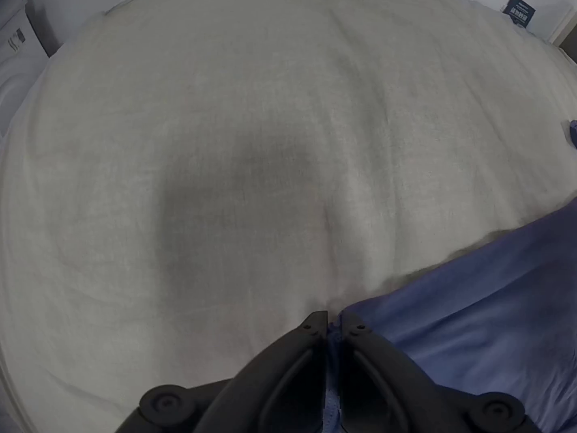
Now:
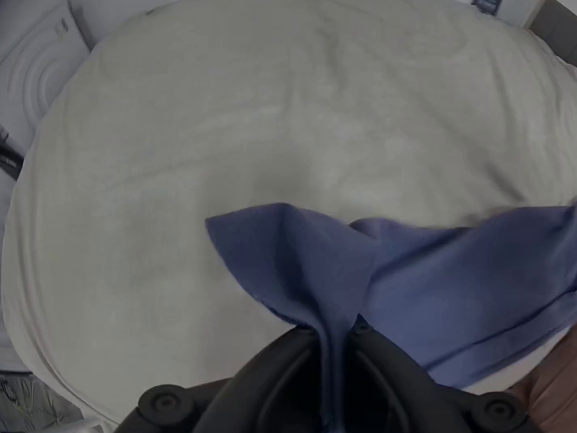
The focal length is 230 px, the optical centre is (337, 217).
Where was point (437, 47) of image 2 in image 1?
[518, 104]
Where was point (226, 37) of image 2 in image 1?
[172, 65]
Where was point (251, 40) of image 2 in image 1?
[211, 75]
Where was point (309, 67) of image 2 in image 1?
[330, 173]
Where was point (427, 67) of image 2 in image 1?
[520, 158]
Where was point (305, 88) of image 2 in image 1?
[327, 254]
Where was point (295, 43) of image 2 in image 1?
[297, 87]
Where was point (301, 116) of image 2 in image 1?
hidden
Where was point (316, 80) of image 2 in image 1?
[349, 224]
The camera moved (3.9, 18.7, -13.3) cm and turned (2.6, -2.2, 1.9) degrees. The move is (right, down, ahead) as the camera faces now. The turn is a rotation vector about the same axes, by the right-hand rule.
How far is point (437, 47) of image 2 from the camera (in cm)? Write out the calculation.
Same point in image 1: (518, 104)
Lens distortion: too large to triangulate
Estimated depth ≈ 33.9 cm
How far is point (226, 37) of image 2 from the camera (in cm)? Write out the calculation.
Same point in image 1: (172, 65)
Lens distortion: too large to triangulate
Estimated depth ≈ 29.9 cm
